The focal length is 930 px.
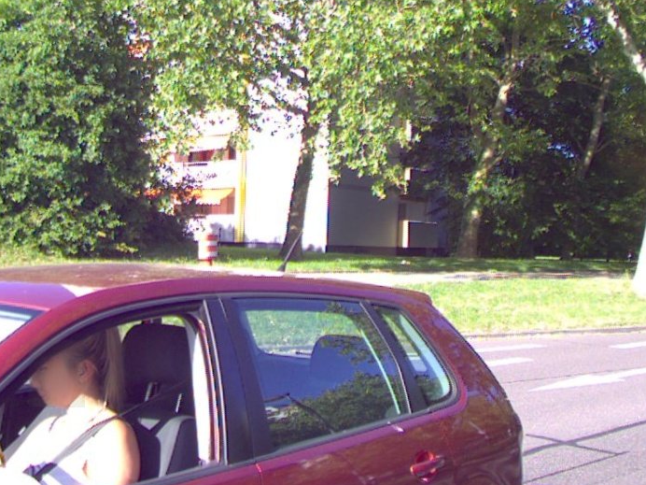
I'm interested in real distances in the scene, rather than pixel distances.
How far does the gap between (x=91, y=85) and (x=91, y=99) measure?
1.11 feet

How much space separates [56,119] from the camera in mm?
21919

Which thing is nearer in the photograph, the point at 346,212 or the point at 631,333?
the point at 631,333

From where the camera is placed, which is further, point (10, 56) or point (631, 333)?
point (10, 56)

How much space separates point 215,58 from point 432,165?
25168 mm

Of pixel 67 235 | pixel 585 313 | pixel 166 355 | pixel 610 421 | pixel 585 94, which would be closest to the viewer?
pixel 166 355

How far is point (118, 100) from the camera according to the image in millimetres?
23113

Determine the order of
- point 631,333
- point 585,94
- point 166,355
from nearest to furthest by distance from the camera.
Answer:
point 166,355, point 631,333, point 585,94

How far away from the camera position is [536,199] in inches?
1649

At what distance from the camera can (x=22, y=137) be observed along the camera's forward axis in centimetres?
2134

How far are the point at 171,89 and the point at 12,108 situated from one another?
3.88 meters

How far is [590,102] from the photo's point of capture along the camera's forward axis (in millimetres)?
47246

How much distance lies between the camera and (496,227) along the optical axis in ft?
136

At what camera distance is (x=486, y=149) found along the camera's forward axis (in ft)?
124

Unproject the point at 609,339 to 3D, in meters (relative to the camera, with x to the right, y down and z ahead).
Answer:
(4.69, 1.58, 17.07)

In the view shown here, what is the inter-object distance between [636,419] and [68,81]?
16.4 metres

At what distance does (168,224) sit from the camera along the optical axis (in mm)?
26652

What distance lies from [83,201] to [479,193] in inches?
758

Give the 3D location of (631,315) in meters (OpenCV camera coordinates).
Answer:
(6.02, 1.42, 20.41)

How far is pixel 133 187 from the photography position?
76.6 feet

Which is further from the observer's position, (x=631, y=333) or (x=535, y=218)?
(x=535, y=218)

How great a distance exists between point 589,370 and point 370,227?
3626 cm

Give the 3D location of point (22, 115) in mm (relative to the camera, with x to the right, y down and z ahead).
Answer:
(-7095, -2935, 21147)
